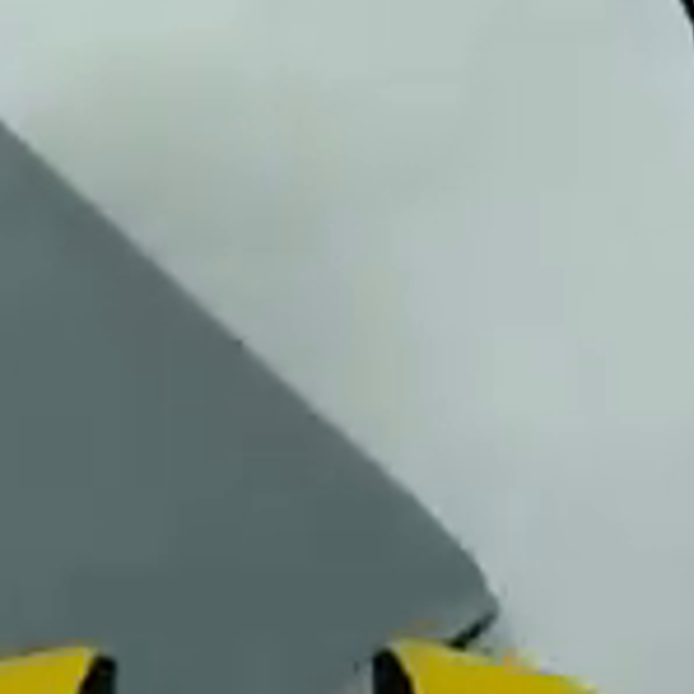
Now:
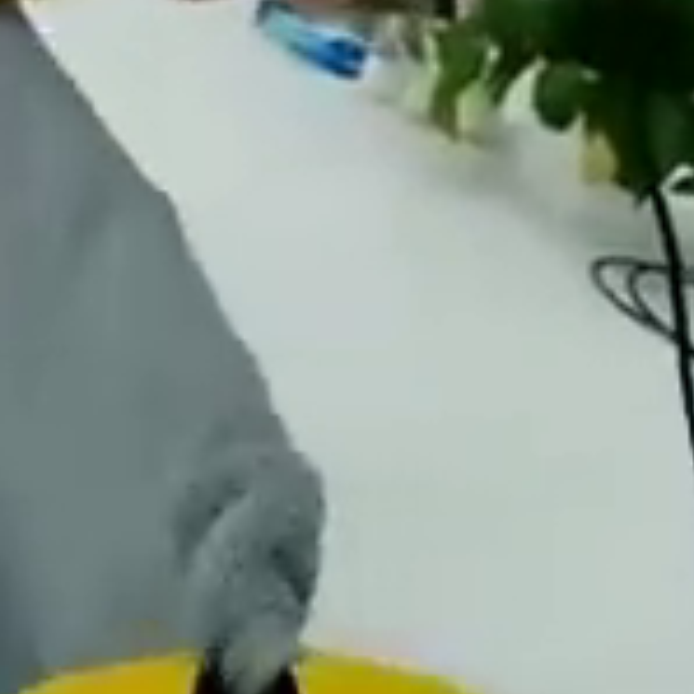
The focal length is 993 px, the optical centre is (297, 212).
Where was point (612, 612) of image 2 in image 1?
[680, 331]
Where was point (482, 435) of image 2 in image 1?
[446, 125]
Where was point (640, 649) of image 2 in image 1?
out of view
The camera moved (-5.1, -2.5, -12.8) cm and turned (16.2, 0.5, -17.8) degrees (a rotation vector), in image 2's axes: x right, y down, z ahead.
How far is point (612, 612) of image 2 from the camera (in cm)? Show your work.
In image 1: (680, 331)
Lens distortion: too large to triangulate
Depth by eye ~ 39.4 cm
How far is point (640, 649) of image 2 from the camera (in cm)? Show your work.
In image 1: out of view, so can't triangulate
Depth by eye ~ 37.5 cm
